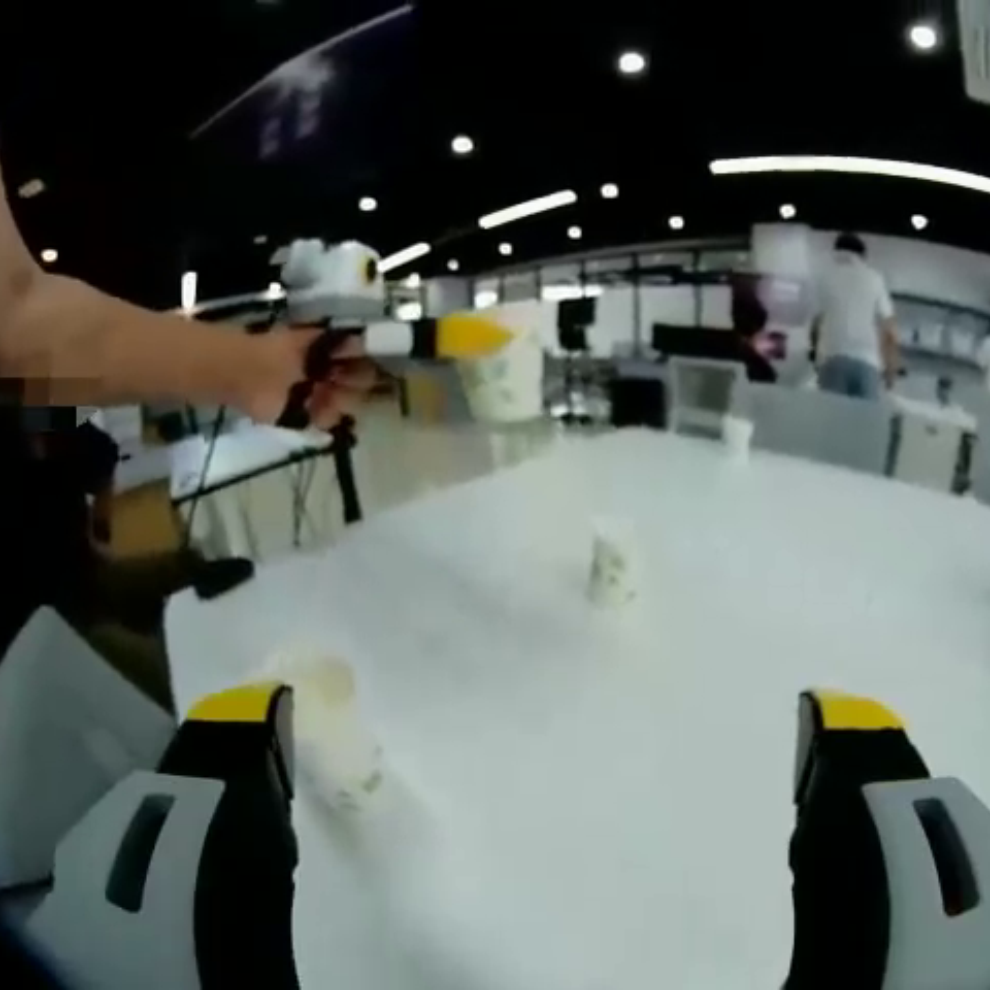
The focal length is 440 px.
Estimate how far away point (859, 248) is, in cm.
160.0
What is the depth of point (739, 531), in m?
0.588
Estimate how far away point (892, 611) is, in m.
0.362
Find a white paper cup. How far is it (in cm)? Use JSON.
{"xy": [615, 562], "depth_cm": 41.4}
